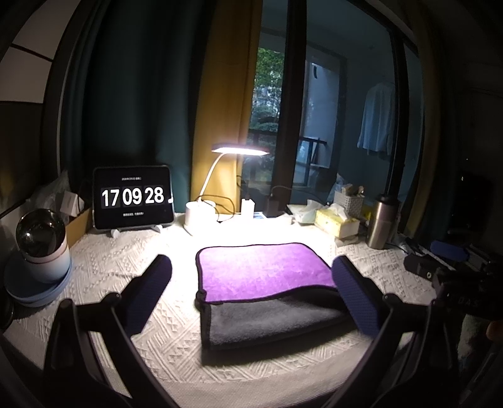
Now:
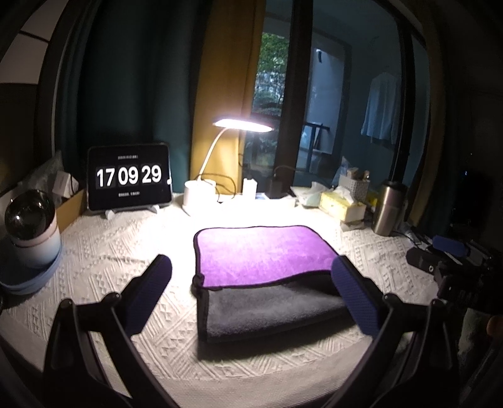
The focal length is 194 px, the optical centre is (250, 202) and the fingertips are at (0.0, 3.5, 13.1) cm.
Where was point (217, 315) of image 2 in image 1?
[218, 326]
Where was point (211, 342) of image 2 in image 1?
[213, 350]
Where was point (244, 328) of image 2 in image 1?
[243, 337]
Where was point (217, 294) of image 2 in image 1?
[218, 307]
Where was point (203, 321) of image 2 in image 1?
[206, 331]
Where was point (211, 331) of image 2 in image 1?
[214, 340]
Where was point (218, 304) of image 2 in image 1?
[220, 316]
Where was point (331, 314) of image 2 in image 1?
[323, 325]
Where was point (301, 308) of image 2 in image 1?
[295, 320]
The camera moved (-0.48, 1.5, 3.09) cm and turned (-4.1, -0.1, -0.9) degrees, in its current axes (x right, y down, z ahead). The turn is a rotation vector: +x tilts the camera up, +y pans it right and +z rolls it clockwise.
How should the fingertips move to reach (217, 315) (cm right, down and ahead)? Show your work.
Match in image 1: (218, 326)
Lens distortion: too large to triangulate
Depth ≈ 21.6 cm
Right of the camera ≈ -4.2 cm
Down from the camera ≈ 14.5 cm
From the fingertips = (right, down, depth) - fingertips = (-4.2, 14.5, 21.6) - (0.0, 3.5, 13.1) = (-4.2, 11.0, 8.5) cm
Is that point where the fingertips would close? no
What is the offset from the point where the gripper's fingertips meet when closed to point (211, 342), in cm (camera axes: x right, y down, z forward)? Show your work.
Match in image 1: (213, 350)
Lens distortion: too large to triangulate
Depth ≈ 18.2 cm
Right of the camera ≈ -4.6 cm
Down from the camera ≈ 16.6 cm
From the fingertips = (right, down, depth) - fingertips = (-4.6, 16.6, 18.2) - (0.0, 3.5, 13.1) = (-4.6, 13.1, 5.1) cm
Is that point where the fingertips would close? no
